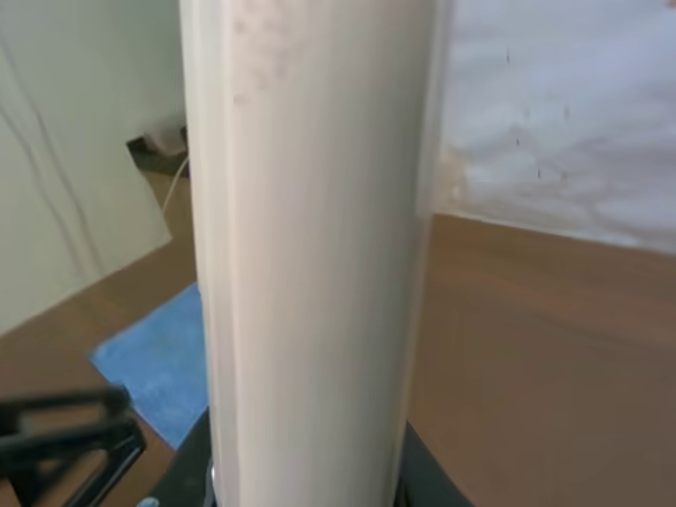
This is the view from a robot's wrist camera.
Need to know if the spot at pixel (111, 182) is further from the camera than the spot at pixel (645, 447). Yes.
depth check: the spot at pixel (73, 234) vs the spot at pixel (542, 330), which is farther The spot at pixel (73, 234), I'd say.
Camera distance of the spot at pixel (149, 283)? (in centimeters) It's roughly 73.7 centimetres from the lens.
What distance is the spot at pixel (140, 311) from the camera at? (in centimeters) That's 66.7 centimetres.
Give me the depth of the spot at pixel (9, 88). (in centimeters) I'd say 121.1 centimetres.
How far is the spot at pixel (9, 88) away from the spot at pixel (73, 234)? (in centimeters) Just about 45.5 centimetres.
